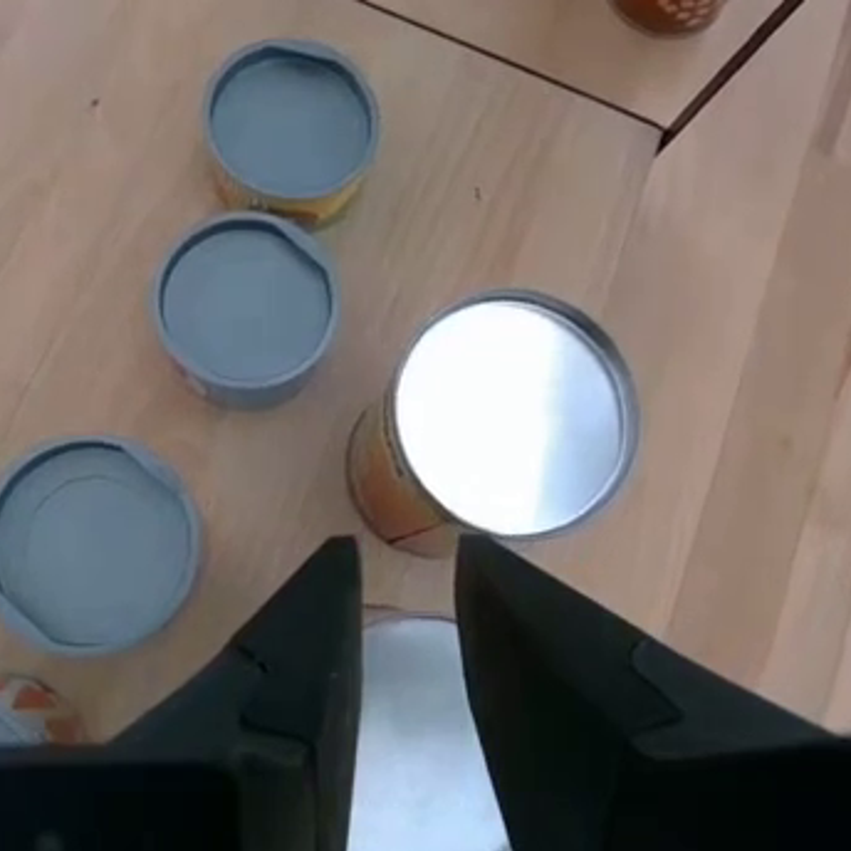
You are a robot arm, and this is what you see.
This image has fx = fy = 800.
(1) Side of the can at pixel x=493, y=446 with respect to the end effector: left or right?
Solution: right
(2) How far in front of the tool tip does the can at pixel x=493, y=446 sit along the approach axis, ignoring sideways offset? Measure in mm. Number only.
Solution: 101
